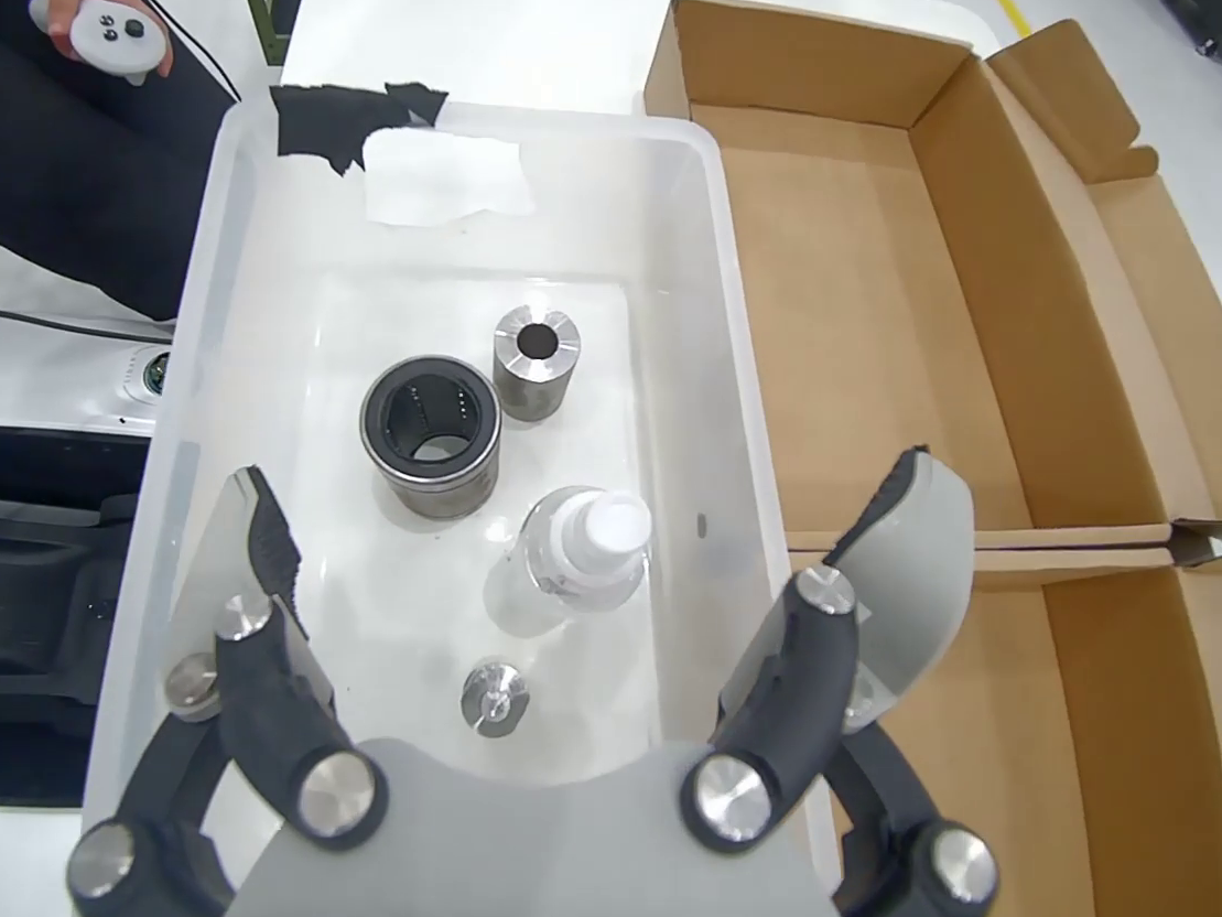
**Question:** Would a ruler show the small metal plug as wider than 0.5 in?
**Answer:** yes

**Question:** How far away from the viewer does the grey metal cylinder sit? Report lengths in inches.
**Answer:** 8.8 in

